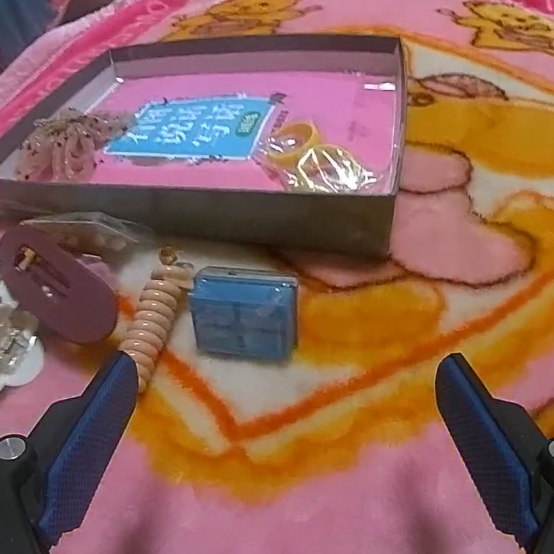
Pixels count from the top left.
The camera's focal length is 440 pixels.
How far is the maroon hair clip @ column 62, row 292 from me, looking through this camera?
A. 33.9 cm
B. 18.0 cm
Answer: B
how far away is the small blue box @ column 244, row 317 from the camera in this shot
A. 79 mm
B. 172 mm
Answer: B
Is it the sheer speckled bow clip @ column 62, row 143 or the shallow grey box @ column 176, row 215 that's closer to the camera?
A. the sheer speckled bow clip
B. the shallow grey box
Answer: B
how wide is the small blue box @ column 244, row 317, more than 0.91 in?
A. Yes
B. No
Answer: A
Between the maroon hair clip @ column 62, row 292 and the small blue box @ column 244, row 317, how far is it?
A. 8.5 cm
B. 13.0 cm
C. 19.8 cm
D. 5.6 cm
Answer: A
